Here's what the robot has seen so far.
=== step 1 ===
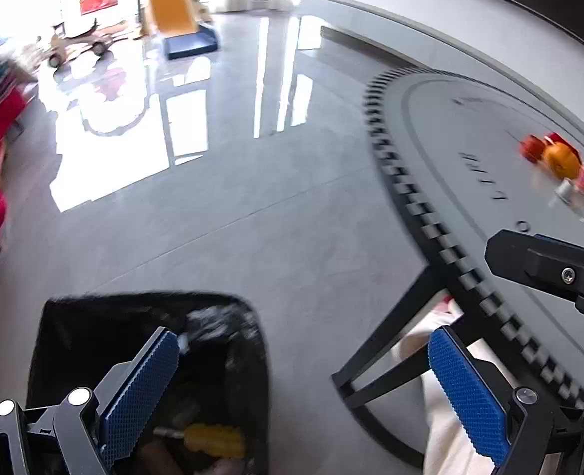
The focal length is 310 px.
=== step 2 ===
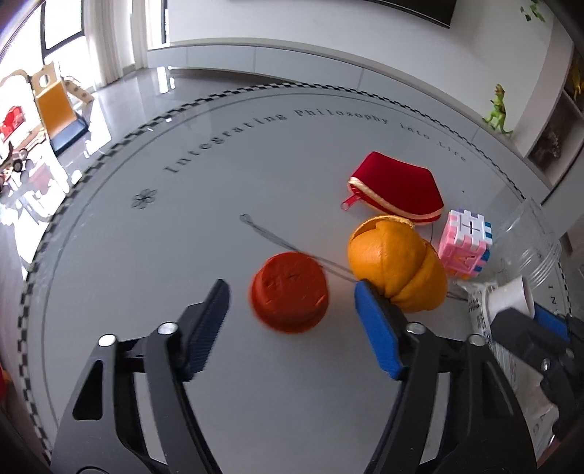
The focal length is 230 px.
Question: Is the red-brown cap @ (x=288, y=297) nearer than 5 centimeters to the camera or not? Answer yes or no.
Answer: no

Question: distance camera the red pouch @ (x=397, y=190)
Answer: 16.7 centimeters from the camera.

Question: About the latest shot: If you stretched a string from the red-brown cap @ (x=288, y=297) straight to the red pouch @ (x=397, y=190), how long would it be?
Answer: Looks like 12.6 centimeters.

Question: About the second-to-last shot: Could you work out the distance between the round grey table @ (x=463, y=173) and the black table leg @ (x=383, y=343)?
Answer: I get 21.5 centimeters.

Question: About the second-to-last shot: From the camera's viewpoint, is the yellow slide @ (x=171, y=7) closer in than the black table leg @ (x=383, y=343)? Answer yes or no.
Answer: no

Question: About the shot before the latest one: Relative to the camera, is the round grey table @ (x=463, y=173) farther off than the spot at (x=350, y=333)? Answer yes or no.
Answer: no

